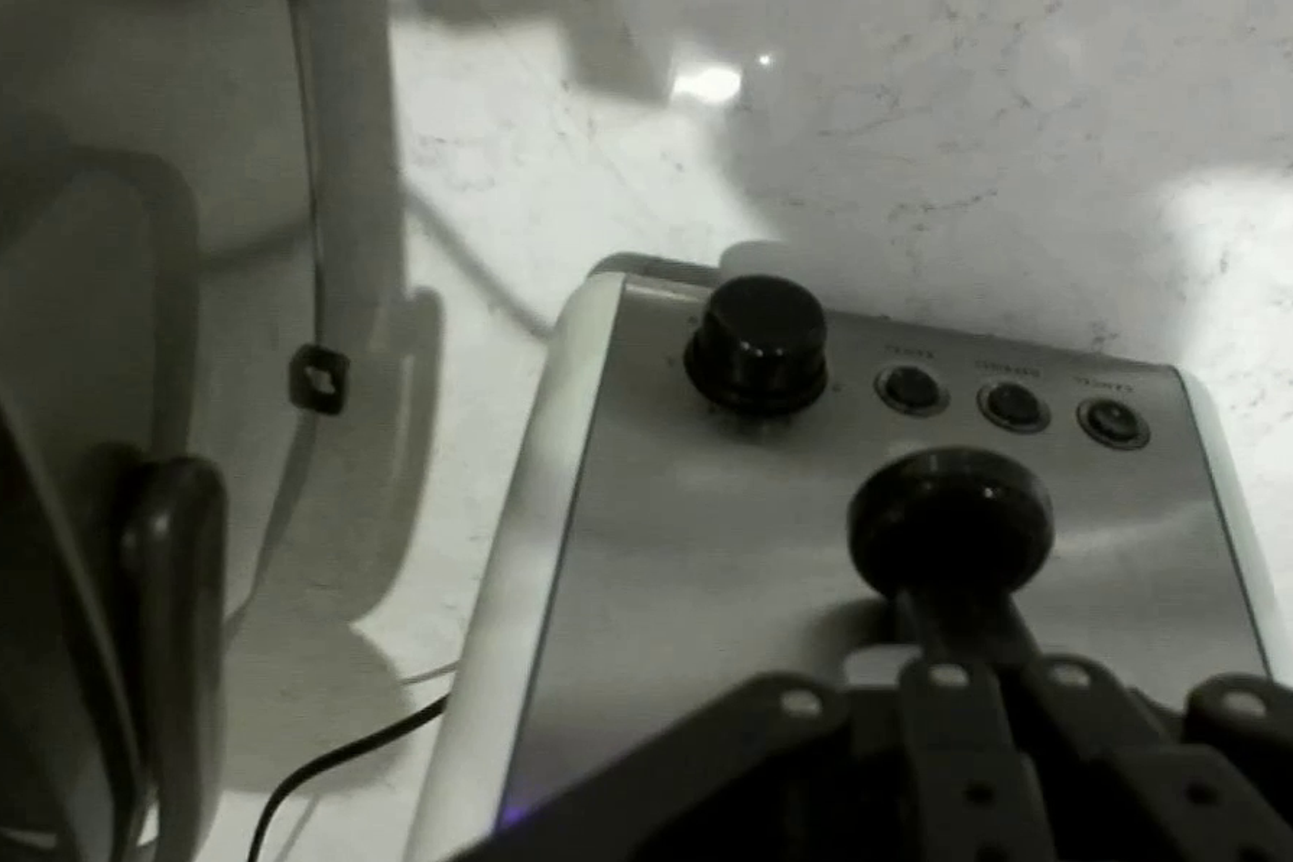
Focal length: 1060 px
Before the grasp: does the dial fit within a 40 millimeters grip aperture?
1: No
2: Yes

2

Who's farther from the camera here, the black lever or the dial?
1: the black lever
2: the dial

2

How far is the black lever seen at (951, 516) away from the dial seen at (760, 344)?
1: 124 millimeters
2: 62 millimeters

2

